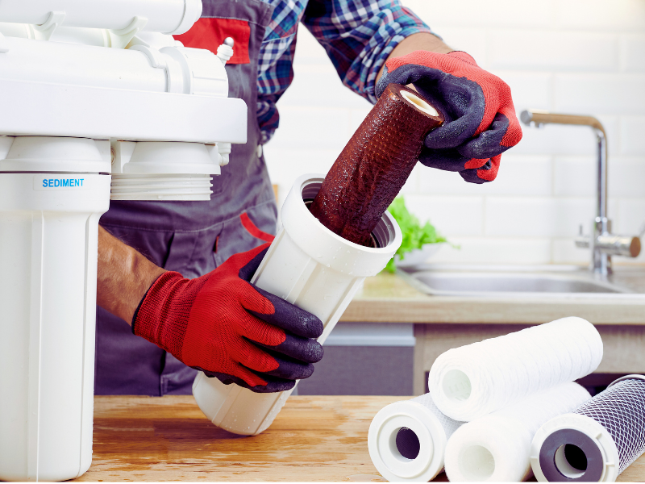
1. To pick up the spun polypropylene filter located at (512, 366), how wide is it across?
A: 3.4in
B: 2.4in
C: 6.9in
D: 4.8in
B
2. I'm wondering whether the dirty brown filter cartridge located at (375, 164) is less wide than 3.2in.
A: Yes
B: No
A
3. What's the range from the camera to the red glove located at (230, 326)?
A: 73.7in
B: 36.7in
B
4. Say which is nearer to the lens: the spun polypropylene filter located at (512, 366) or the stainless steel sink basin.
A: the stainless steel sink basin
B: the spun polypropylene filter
B
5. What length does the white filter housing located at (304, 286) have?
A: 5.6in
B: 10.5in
B
